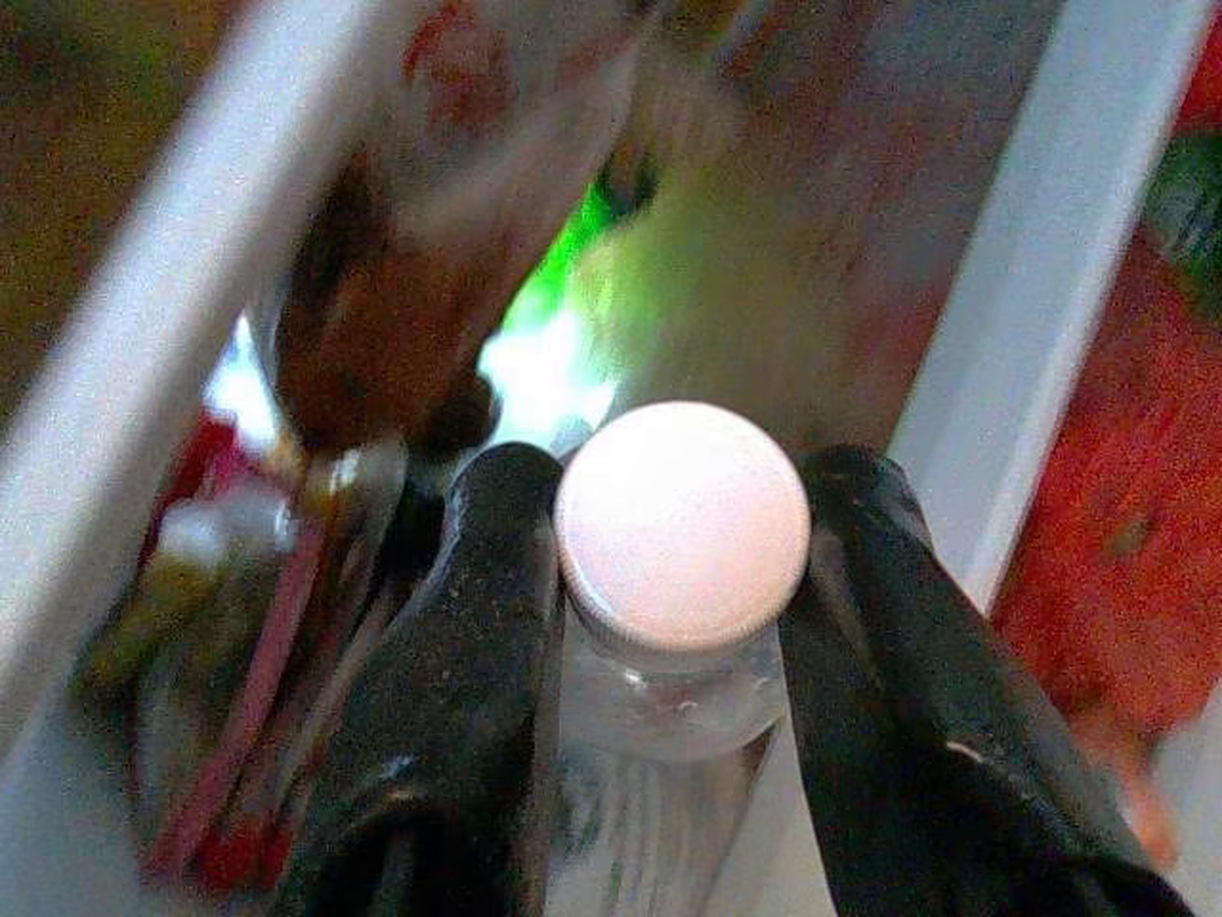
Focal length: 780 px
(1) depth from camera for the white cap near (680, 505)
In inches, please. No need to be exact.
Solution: 3 in
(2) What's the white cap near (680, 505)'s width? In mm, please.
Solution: 28 mm
